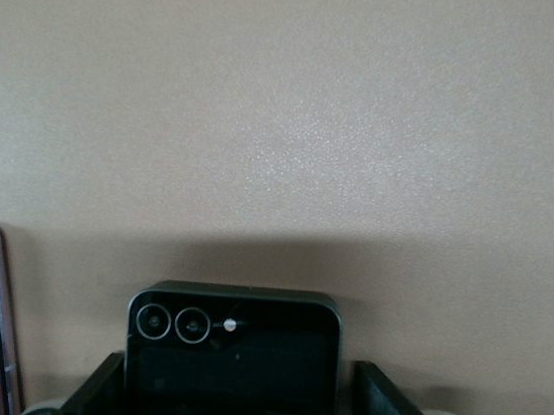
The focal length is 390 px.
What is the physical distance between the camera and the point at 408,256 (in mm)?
136

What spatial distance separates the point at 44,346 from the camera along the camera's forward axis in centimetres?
14.5

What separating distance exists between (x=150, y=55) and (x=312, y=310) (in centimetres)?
10.7

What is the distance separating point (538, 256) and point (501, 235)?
0.047ft

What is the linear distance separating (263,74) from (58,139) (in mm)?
81

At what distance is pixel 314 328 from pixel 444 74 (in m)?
0.097

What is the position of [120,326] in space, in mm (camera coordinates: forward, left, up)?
(143, 59, -44)

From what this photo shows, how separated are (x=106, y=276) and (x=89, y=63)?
80 millimetres

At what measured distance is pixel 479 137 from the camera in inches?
5.29

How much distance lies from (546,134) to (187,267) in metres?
0.133

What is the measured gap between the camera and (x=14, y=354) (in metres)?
0.144

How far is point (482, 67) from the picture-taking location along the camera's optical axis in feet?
0.441

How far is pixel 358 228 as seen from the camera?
5.40 inches

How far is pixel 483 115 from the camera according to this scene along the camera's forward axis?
0.441ft

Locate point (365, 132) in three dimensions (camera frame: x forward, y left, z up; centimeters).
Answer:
(13.7, -3.1, 2.6)

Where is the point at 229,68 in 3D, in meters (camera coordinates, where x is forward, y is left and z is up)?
(0.141, 0.017, 0.050)

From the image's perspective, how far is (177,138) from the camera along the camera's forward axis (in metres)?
0.142

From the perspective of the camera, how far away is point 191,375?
0.407 ft
